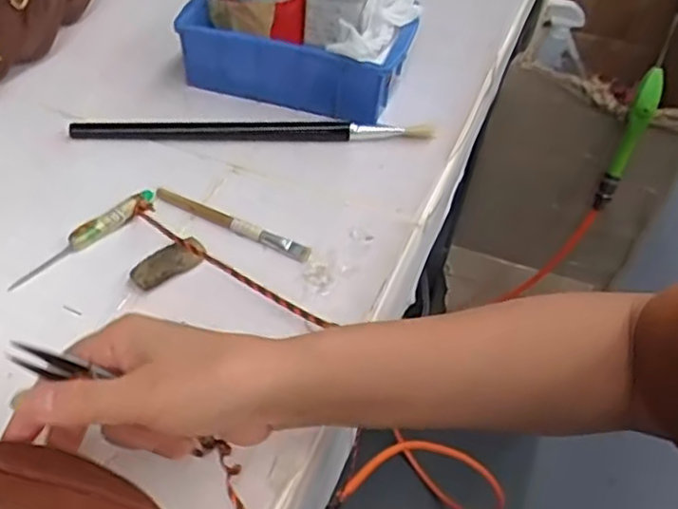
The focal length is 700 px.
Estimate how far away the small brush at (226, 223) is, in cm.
51.2
